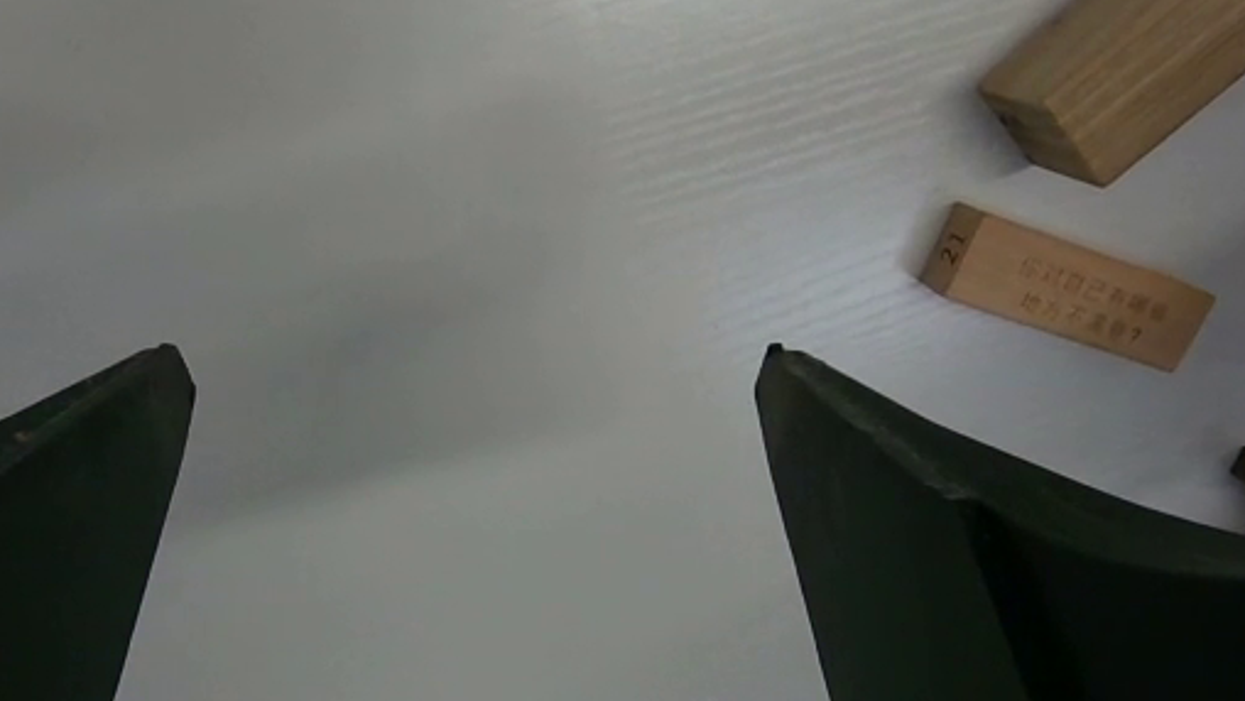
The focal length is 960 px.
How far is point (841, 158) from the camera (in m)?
0.25
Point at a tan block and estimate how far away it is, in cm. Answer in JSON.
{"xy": [1028, 275], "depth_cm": 25.3}
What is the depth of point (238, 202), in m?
0.24
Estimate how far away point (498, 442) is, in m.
0.27
